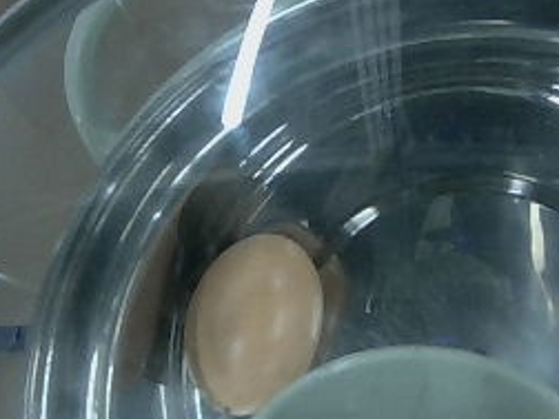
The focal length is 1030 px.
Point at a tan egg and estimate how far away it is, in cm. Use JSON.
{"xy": [253, 311], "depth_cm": 29.2}
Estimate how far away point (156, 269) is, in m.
0.268
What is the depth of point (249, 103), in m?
0.248
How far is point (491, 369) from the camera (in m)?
0.162
